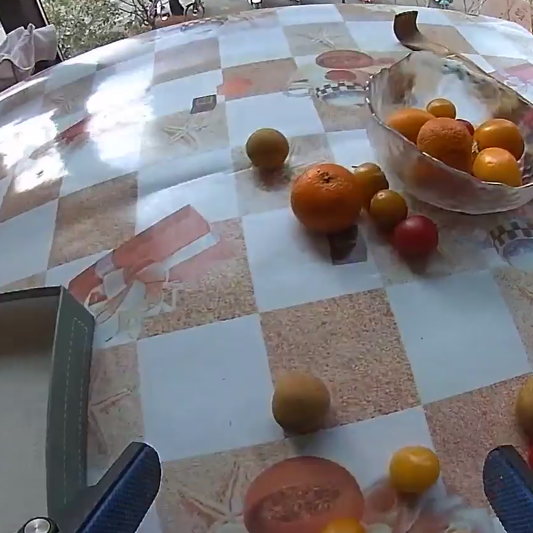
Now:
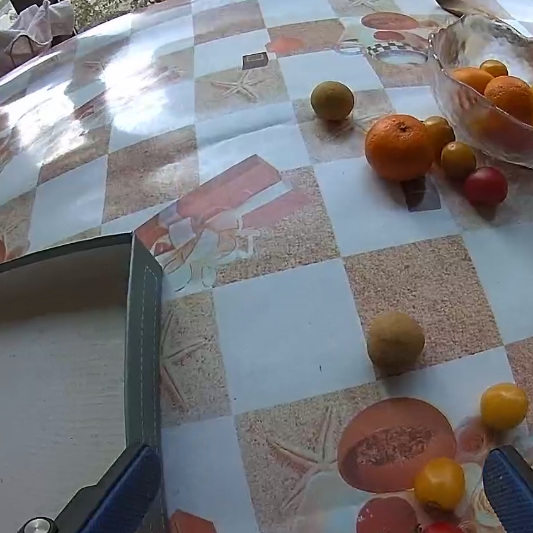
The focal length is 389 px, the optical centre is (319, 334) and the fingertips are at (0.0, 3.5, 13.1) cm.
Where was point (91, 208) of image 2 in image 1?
[39, 253]
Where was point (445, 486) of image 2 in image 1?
out of view
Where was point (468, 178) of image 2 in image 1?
[396, 228]
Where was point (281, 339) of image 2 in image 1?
[196, 394]
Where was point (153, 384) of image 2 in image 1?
[78, 429]
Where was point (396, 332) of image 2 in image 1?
[298, 394]
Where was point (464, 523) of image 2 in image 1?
out of view
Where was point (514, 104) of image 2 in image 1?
[446, 149]
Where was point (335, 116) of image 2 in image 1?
[269, 164]
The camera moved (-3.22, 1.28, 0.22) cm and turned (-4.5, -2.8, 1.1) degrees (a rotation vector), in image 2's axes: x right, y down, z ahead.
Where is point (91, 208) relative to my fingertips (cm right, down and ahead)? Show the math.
Same point in image 1: (39, 253)
Lens distortion: too large to triangulate
Estimated depth ≈ 20.9 cm
Right of the camera ≈ -14.6 cm
Down from the camera ≈ -8.1 cm
From the fingertips = (right, down, depth) - fingertips = (-14.6, -8.1, 20.9) - (0.0, 3.5, 13.1) = (-14.6, -11.6, 7.8) cm
Between the fingers? no
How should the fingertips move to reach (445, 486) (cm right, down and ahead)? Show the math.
Same point in image 1: out of view, so can't triangulate
Estimated depth ≈ 14.2 cm
Right of the camera ≈ 5.1 cm
Down from the camera ≈ 6.1 cm
From the fingertips = (right, down, depth) - fingertips = (5.1, 6.1, 14.2) - (0.0, 3.5, 13.1) = (5.1, 2.6, 1.1) cm
Between the fingers? no
